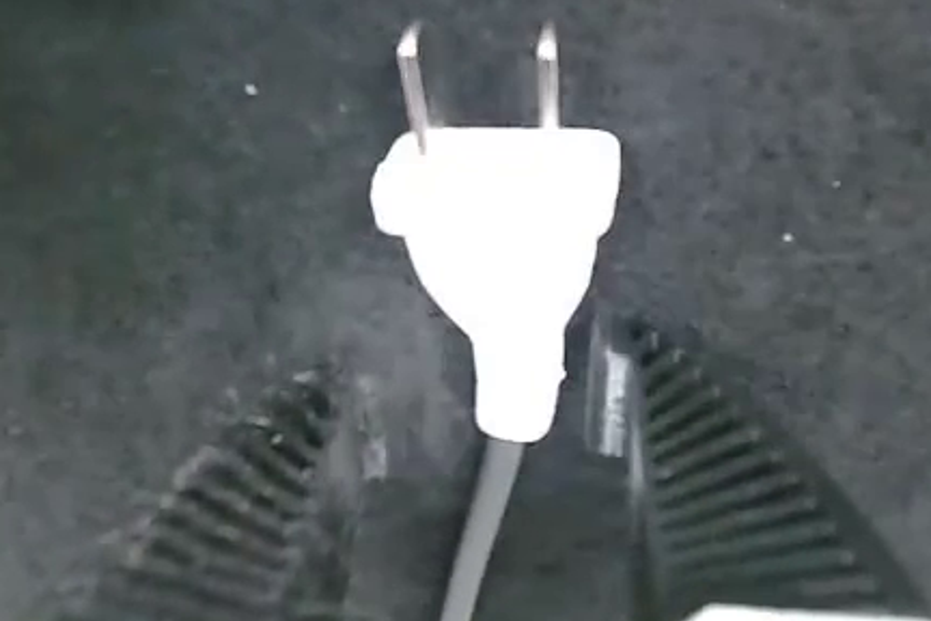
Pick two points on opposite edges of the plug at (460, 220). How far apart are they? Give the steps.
Physical size ≈ 2.3 cm
Edges: (374, 204), (595, 246)
Size in the image = √((595 − 374)² + (246 − 204)²) = 225 px
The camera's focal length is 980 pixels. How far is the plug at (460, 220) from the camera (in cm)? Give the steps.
Depth = focal length × physical size / size in the image = 980 × 2.3 / 225 = 10.0 cm
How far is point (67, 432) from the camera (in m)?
0.12
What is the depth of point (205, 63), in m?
0.10
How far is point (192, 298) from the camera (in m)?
0.11
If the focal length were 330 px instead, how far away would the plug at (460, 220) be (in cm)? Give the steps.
Depth = focal length × physical size / size in the image = 330 × 2.3 / 225 = 3.4 cm
